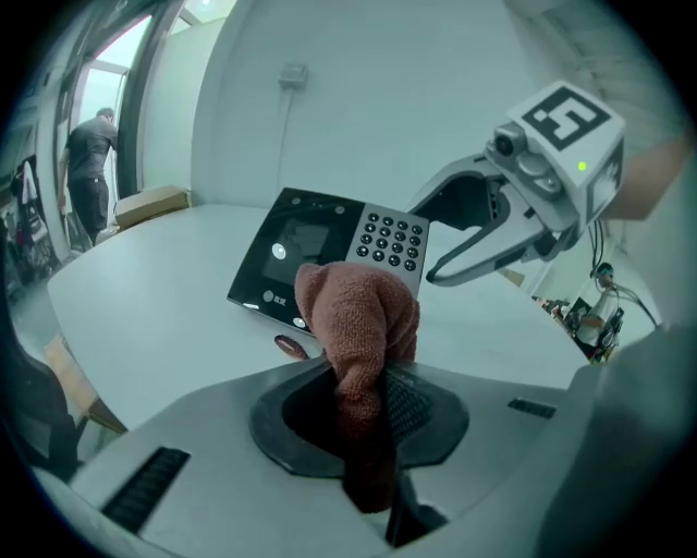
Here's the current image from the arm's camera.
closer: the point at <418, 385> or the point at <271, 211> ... the point at <418, 385>
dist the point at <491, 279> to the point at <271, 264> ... 0.614 m
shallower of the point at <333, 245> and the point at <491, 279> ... the point at <333, 245>
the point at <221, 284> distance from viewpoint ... 0.205 m
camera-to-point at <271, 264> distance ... 0.133 m
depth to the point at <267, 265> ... 0.133 m
